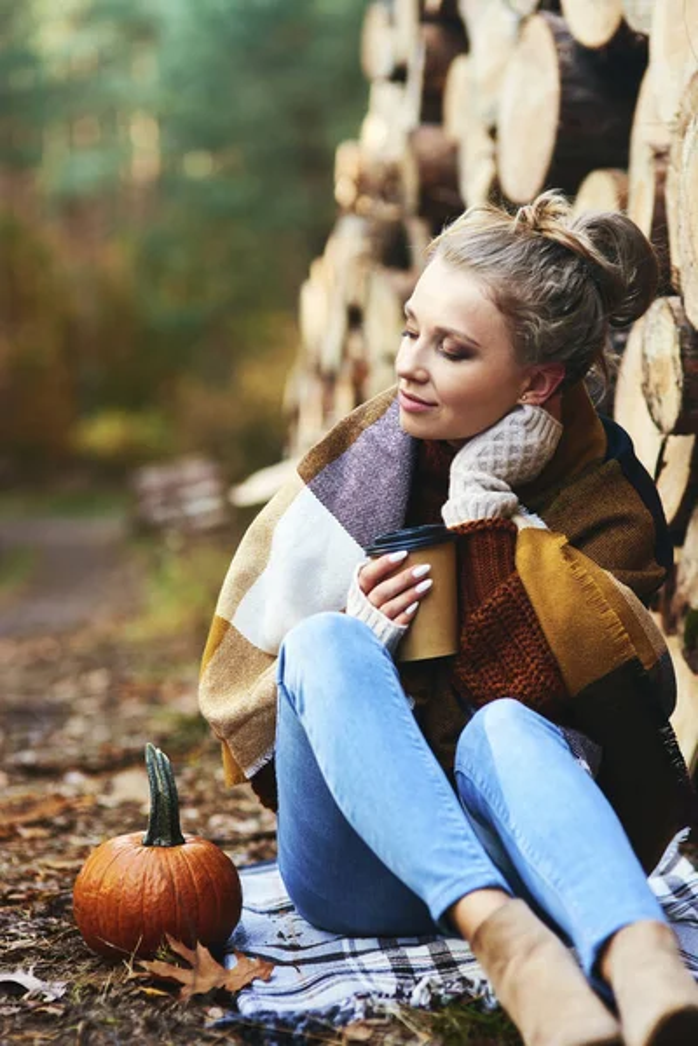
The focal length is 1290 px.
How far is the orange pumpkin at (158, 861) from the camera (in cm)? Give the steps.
Endpoints: (152, 744), (152, 956)
Real size ≈ 34.2 cm
Size in the image = 956 − 744 = 212 px
Depth = focal length × real size / size in the image = 1290 × 34.2 / 212 = 208.1 cm
